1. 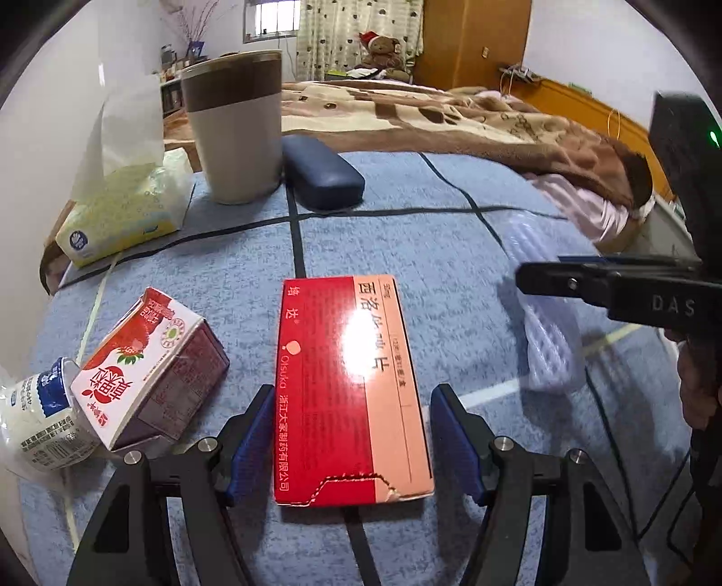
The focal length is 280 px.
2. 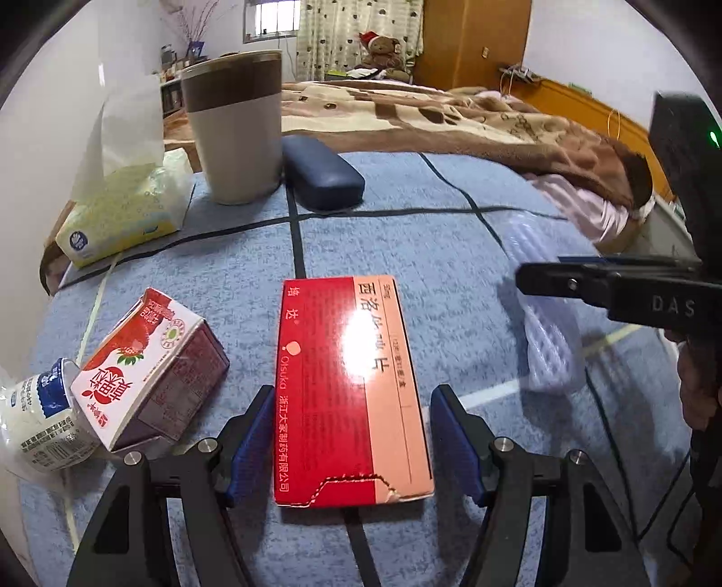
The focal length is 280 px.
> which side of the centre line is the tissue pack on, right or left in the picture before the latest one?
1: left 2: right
1
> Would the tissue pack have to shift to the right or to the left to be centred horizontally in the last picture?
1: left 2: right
2
